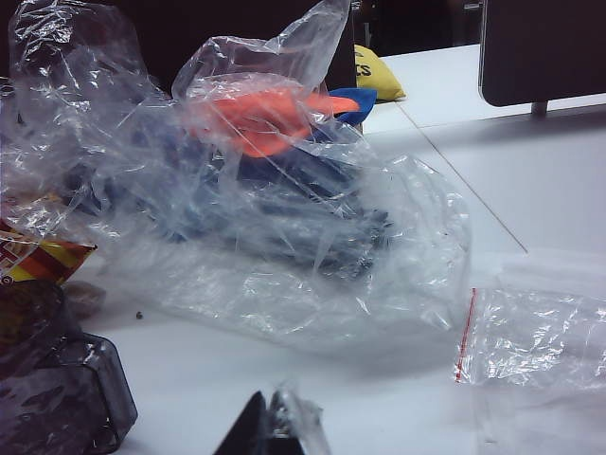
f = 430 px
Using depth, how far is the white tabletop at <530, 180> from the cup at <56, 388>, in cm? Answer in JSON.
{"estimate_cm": 50.8}
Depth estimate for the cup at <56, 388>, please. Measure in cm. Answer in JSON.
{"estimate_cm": 22.7}
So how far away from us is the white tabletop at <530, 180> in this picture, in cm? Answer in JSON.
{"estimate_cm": 51.3}
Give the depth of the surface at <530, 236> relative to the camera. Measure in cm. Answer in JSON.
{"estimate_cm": 41.1}
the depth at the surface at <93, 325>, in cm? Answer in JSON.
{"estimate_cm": 37.1}
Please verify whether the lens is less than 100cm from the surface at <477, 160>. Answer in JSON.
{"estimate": true}
